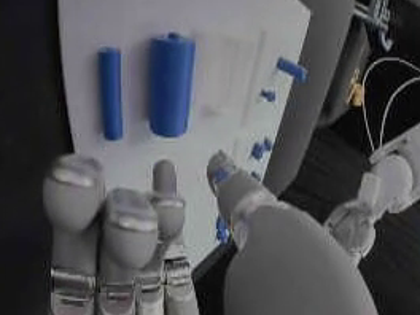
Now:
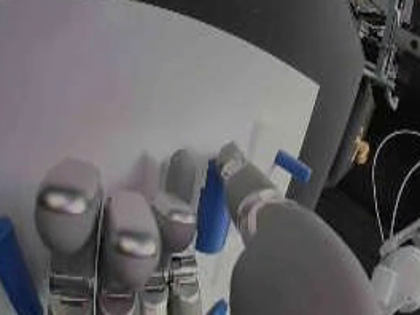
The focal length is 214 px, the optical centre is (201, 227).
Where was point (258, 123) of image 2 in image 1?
[264, 31]
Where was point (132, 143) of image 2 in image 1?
[187, 25]
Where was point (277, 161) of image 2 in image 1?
[279, 66]
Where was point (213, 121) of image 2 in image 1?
[235, 22]
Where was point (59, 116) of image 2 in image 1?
out of view
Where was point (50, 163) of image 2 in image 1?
[139, 24]
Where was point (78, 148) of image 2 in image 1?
[157, 19]
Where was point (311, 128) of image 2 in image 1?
[305, 48]
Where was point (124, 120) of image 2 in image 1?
[184, 7]
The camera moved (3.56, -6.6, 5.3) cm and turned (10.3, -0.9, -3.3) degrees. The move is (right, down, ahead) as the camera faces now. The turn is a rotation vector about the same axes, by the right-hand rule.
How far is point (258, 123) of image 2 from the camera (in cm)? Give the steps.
In image 1: (264, 31)
Lens distortion: too large to triangulate
Depth ≈ 18.4 cm
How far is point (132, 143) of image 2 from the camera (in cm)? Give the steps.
In image 1: (187, 25)
Lens distortion: too large to triangulate
Depth ≈ 11.0 cm
